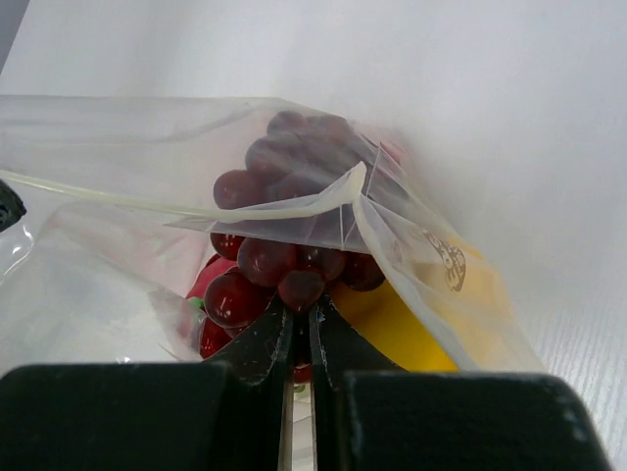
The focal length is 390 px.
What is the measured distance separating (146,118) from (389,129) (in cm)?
24.9

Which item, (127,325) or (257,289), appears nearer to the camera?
(257,289)

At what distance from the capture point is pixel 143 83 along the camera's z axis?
395 mm

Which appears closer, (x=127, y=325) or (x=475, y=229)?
(x=475, y=229)

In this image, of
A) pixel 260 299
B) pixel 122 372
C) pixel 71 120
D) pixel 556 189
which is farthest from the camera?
pixel 71 120

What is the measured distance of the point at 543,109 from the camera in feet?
0.854

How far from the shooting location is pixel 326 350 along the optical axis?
0.084m

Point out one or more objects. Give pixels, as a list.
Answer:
- bag (411,231)
- yellow pepper (406,328)

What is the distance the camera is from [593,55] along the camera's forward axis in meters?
0.255

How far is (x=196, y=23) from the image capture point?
38.5 cm

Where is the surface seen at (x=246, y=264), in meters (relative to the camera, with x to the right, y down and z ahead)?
(-0.024, 0.009, 0.138)

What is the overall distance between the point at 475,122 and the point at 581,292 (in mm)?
133

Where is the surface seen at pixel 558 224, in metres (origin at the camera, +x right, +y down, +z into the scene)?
(0.158, -0.009, 0.245)

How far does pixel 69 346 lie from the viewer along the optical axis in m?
0.363

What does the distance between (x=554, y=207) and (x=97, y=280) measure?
38.5 centimetres

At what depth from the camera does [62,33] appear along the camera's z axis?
0.457 metres

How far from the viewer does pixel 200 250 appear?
33.4 centimetres

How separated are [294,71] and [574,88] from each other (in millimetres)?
213
